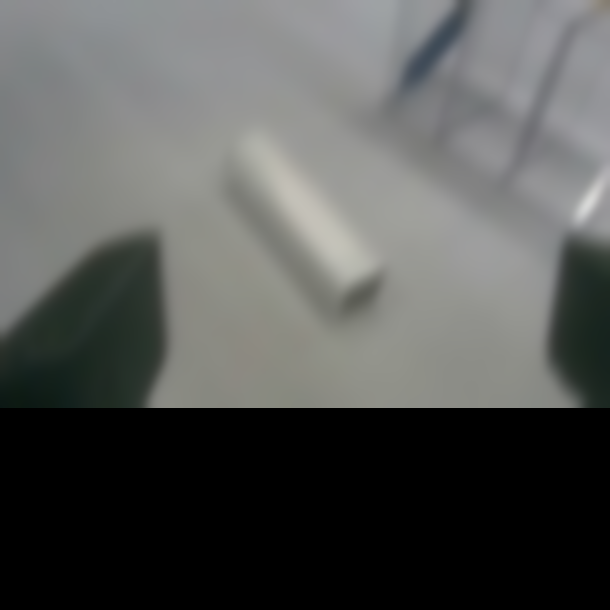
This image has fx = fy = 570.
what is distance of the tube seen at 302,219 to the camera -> Roughly 0.221 m.
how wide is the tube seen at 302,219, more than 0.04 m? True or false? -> False.
